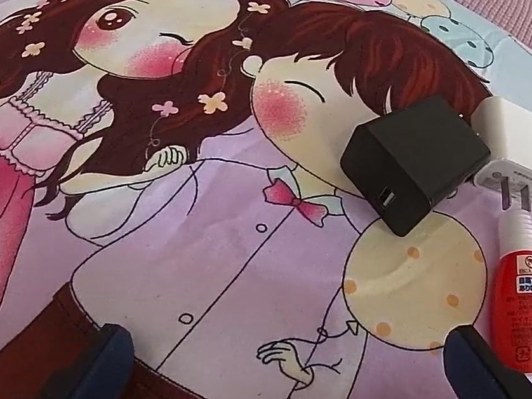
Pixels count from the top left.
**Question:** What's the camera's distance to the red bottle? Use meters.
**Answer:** Approx. 0.131m.

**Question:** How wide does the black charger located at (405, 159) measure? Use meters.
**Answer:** Approx. 0.040m.

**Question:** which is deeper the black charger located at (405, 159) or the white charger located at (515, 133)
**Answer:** The white charger.

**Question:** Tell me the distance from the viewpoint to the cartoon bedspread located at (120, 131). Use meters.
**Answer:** Approx. 0.151m.

